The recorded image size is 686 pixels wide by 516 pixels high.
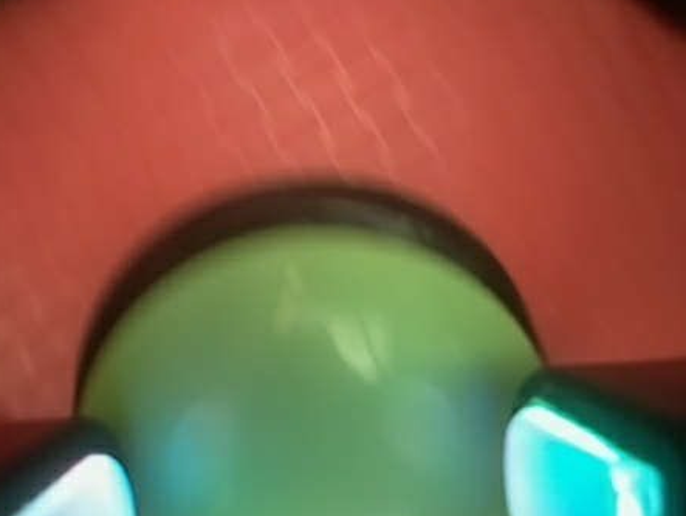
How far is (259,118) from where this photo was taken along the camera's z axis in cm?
10.5

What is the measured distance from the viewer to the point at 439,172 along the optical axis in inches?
4.36

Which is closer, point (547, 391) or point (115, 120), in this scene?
point (547, 391)

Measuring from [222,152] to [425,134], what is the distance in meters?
0.043

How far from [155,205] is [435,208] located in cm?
5.9

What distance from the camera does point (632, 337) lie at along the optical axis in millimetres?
121

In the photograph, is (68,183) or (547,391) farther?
(68,183)

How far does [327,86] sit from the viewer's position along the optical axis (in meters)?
0.106

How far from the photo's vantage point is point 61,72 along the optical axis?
0.099 meters

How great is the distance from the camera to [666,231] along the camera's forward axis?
12.0cm

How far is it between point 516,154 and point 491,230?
0.057 feet

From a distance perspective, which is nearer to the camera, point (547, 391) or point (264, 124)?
point (547, 391)

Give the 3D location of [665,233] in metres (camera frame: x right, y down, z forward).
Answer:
(0.076, -0.006, 0.120)

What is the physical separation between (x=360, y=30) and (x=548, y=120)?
1.80 inches

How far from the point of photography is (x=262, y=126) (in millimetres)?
105

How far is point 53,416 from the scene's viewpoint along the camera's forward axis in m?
0.105

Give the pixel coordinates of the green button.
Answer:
(305, 431)

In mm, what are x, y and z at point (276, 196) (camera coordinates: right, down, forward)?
(-14, -13, 106)
